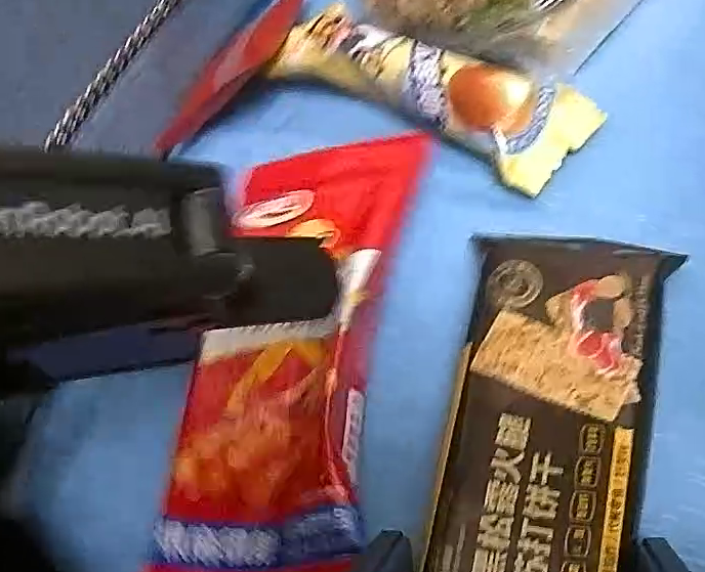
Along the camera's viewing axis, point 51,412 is 23.0cm out.
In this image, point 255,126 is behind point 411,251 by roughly 5.3cm.
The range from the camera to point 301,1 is 30.4cm.
